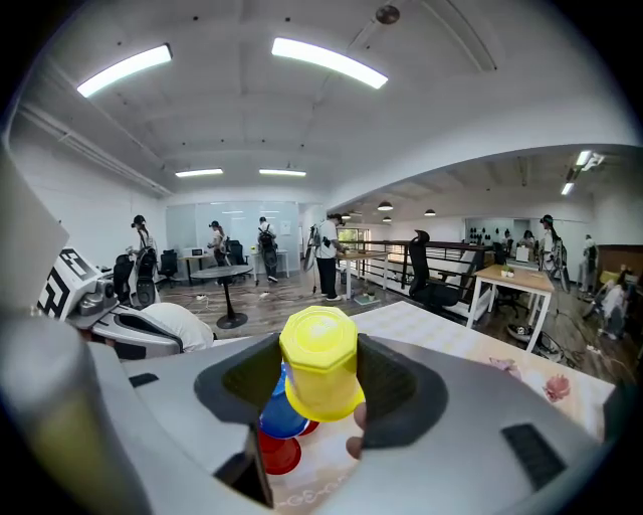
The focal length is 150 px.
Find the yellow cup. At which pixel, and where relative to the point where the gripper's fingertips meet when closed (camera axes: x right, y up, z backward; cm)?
(322, 352), offset (0.8, 0.3, 2.9)

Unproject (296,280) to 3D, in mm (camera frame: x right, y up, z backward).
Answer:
(-623, -458, -3884)

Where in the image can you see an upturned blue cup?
(275, 414)

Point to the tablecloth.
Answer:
(472,341)

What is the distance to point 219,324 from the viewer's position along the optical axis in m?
1.729

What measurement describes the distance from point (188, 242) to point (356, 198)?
5042 millimetres

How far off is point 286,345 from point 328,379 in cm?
3.1

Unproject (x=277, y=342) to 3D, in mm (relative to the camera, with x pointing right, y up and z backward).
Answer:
(-27, -50, -86)

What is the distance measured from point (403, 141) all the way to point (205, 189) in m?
5.178

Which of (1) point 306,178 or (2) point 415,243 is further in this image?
(1) point 306,178

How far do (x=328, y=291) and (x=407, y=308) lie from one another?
205.9cm

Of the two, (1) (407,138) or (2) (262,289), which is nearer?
(1) (407,138)

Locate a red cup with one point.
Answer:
[273, 456]

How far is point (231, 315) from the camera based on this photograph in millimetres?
1893

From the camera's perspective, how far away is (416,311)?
1.854ft

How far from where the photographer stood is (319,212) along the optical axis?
5427 mm

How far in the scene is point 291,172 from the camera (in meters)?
3.433

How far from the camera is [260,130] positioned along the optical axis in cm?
271.4

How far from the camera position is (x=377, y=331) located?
458 millimetres

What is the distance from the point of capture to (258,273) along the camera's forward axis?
4353 millimetres

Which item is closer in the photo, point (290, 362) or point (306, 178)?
point (290, 362)
